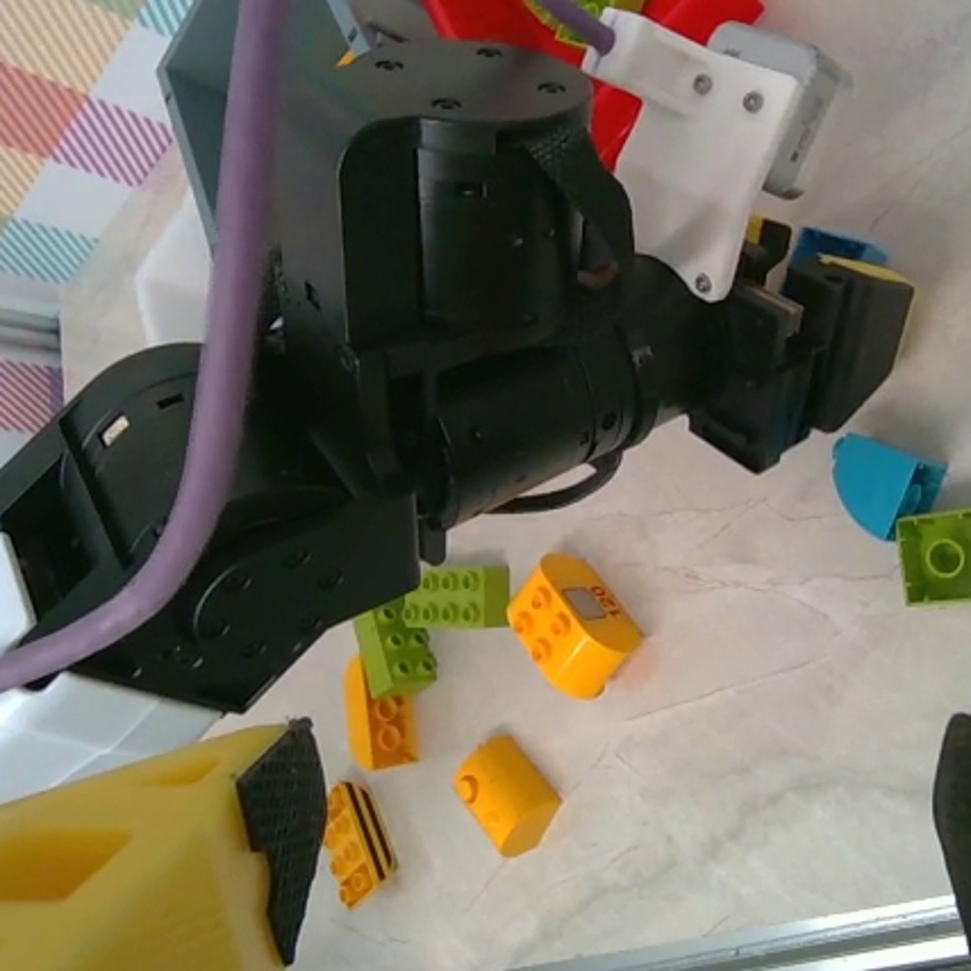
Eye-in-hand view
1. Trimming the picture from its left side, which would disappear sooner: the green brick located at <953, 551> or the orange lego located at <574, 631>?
the orange lego
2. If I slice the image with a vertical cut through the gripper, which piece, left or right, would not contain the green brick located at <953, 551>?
left
